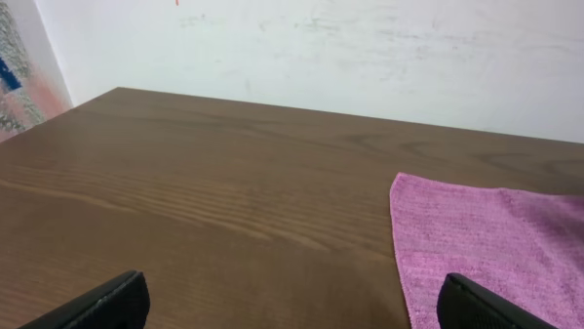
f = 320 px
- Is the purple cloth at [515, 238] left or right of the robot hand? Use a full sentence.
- Compared with the jaws, the purple cloth at [515, 238] is off to the right.
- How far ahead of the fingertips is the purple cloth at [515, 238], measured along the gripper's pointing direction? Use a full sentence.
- The gripper's remaining advance to be level with the purple cloth at [515, 238] is 208 millimeters.
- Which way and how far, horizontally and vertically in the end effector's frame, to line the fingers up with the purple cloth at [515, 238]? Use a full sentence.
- The alignment correction needed for the purple cloth at [515, 238] in the end effector's frame is 245 millimeters right and 139 millimeters down.
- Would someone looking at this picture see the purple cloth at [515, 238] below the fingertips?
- No.
